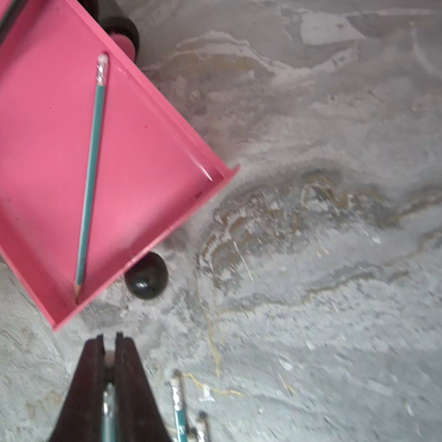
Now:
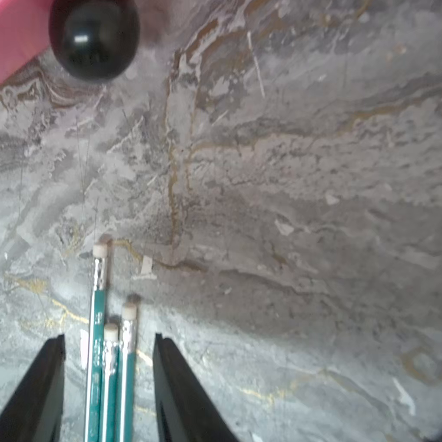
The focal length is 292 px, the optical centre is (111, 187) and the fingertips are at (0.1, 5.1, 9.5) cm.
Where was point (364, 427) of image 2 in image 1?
out of view
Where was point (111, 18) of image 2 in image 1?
[153, 274]
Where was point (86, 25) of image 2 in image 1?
[142, 279]
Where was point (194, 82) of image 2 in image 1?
[210, 272]
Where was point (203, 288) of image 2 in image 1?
[245, 407]
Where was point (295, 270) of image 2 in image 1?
[301, 395]
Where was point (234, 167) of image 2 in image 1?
[245, 324]
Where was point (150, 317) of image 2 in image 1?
[216, 429]
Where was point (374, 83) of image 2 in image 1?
[315, 271]
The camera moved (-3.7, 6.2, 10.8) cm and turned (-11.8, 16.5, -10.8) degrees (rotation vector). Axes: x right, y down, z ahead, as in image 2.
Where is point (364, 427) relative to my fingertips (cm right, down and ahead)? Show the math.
Match in image 1: out of view, so can't triangulate
Estimated depth ≈ 11.1 cm
Right of the camera ≈ 9.7 cm
Down from the camera ≈ 8.5 cm
Offset = (right, down, depth) - fingertips = (9.7, 8.5, 11.1) - (0.1, 5.1, 9.5) = (9.6, 3.4, 1.6) cm
Would the fingertips close on that exact spot? no
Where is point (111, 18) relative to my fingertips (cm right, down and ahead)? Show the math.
Match in image 1: (153, 274)
Lens distortion: small, but non-square pixels can throw off triangulation
Estimated depth ≈ 8.8 cm
Right of the camera ≈ 0.0 cm
Down from the camera ≈ -4.8 cm
Offset = (right, down, depth) - fingertips = (0.0, -4.8, 8.8) - (0.1, 5.1, 9.5) = (-0.1, -9.9, -0.7) cm
Would the fingertips close on that exact spot? no
